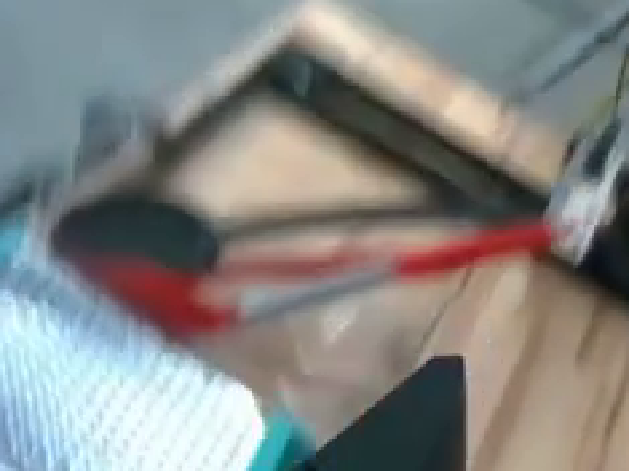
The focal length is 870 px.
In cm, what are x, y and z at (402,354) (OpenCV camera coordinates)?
(7.0, 9.2, 66.8)

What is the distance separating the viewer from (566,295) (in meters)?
0.76

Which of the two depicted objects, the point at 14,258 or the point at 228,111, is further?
the point at 228,111

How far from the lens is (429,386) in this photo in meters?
0.09

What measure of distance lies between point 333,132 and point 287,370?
0.27 metres

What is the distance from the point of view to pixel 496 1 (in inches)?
110.96

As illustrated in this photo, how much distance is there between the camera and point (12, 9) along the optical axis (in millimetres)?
2142

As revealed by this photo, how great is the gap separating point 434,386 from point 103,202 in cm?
54.2

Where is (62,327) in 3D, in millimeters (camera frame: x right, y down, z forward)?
(-128, 49, 491)

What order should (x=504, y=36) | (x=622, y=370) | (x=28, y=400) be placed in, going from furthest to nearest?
(x=504, y=36) → (x=622, y=370) → (x=28, y=400)

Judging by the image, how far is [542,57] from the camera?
8.779 ft

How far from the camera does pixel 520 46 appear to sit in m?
2.69

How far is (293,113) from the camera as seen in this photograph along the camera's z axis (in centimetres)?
81.8

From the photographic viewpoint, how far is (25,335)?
47.9 centimetres

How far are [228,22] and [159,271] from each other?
6.120ft

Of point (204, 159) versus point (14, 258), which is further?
point (204, 159)

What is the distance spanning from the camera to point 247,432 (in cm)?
49.5

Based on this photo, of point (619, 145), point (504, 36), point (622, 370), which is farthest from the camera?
point (504, 36)

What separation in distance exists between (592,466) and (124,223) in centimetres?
38.4

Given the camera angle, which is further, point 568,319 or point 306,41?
point 306,41

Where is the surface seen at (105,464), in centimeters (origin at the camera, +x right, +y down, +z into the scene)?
(-10.0, 11.3, 45.6)

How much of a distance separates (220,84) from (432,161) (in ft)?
0.66

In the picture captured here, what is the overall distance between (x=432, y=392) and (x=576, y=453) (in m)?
0.60
